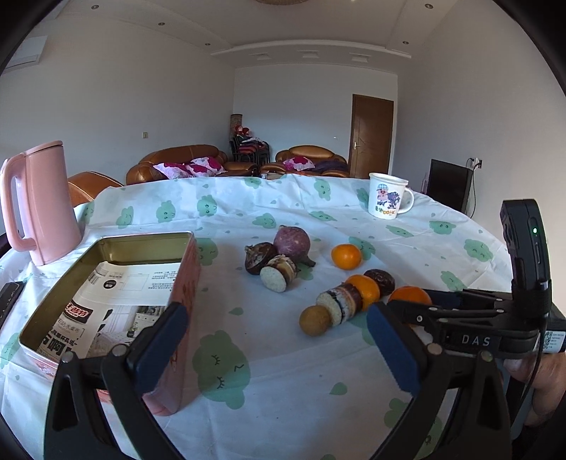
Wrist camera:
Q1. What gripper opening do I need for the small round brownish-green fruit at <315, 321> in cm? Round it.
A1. 3

